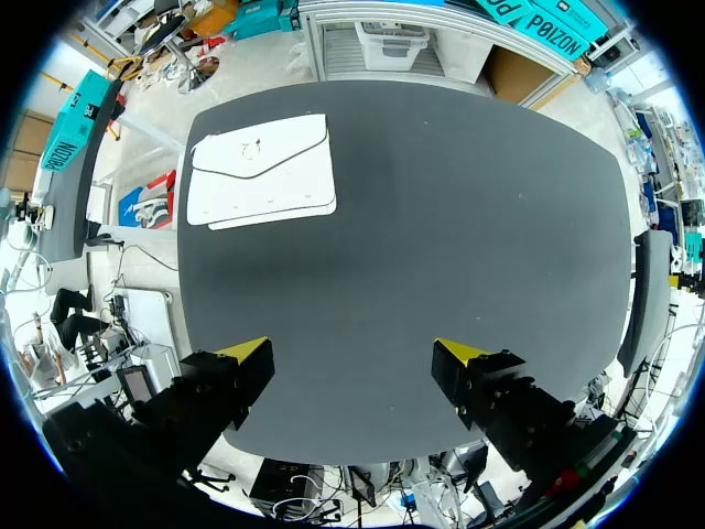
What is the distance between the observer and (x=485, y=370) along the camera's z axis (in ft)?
0.214

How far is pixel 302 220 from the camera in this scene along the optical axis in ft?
1.043

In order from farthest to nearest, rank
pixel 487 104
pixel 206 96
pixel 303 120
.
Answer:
pixel 206 96, pixel 487 104, pixel 303 120

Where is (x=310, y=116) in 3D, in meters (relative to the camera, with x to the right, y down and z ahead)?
(-0.054, -0.189, 0.256)

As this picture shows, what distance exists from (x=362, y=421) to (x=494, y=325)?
0.272m

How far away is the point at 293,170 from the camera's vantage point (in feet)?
0.833

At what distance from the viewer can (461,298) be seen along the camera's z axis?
321 mm

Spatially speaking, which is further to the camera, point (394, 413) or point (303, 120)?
point (394, 413)

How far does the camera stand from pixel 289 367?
1.071ft

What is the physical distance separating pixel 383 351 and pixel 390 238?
0.164 metres

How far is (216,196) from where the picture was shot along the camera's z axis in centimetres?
25.2

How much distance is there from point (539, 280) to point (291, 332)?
16.97 inches

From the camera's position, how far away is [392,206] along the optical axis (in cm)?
31.7

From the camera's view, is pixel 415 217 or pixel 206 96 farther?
pixel 206 96

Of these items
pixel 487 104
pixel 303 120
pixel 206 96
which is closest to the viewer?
pixel 303 120

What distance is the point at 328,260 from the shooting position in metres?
0.320

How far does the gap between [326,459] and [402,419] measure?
0.179 metres

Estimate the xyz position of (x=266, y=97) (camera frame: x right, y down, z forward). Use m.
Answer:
(-0.149, -0.287, 0.311)

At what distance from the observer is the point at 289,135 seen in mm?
251

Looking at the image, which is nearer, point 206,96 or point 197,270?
point 197,270

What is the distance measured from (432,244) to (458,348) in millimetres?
240

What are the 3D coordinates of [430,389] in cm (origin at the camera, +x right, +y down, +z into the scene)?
(12.9, 20.8, 32.8)

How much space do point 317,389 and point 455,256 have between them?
29.4 centimetres
